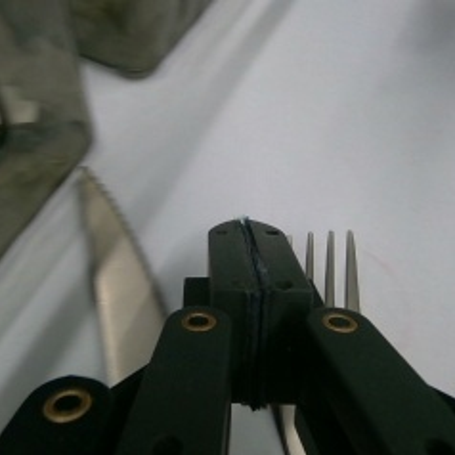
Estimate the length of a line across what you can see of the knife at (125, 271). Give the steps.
Physical size ≈ 1.5 cm
Edges: (94, 276), (147, 268)
Size in the image = √((147 - 94)² + (276 - 268)²) = 54 px
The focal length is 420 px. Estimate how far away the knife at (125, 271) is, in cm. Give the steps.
Depth = focal length × physical size / size in the image = 420 × 1.5 / 54 = 11.7 cm
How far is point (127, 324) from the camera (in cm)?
11.2
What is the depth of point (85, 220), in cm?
12.9
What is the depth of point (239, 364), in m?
0.076
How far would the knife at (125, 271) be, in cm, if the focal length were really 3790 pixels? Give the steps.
Depth = focal length × physical size / size in the image = 3790 × 1.5 / 54 = 105.3 cm
